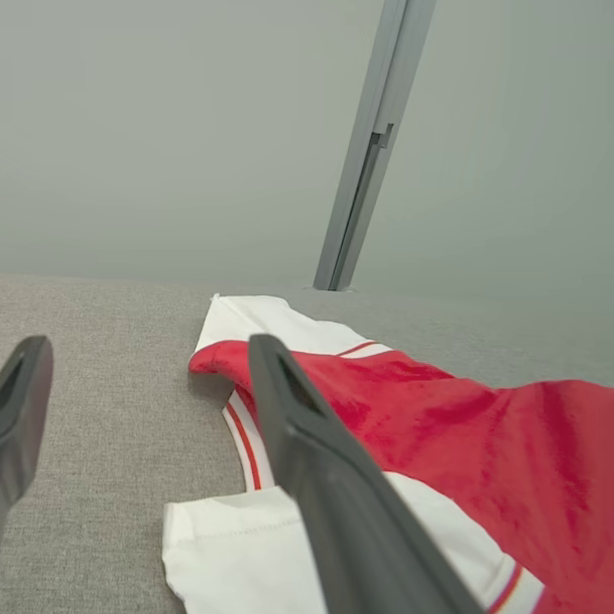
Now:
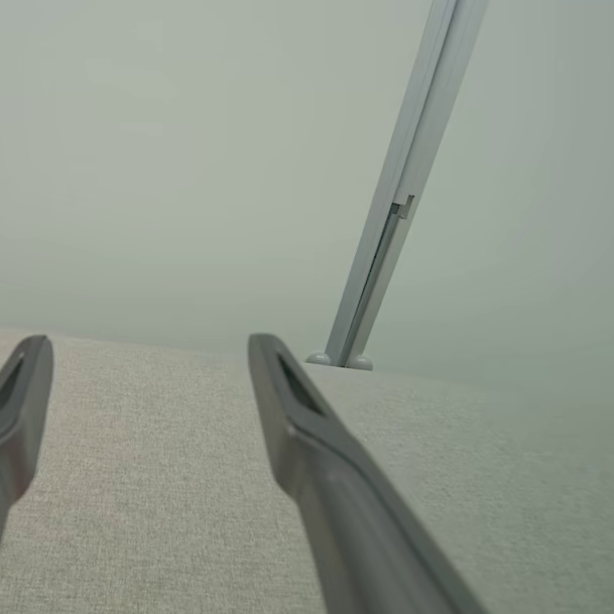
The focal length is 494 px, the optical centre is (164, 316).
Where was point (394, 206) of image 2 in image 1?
[374, 135]
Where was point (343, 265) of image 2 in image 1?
[327, 197]
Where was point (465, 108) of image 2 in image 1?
[440, 29]
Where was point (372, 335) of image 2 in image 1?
[360, 257]
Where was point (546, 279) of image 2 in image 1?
[527, 199]
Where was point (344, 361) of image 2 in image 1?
[334, 284]
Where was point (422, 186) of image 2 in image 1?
[400, 116]
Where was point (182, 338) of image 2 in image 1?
[175, 279]
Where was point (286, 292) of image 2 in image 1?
[273, 227]
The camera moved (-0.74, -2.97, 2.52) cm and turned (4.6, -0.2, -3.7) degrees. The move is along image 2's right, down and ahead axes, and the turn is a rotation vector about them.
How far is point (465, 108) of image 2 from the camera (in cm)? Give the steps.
Same point in image 1: (440, 29)
Lens distortion: too large to triangulate
Estimated depth ~ 65.7 cm
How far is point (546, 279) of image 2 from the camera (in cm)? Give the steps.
Same point in image 1: (527, 199)
Lens distortion: too large to triangulate
Estimated depth ~ 75.5 cm
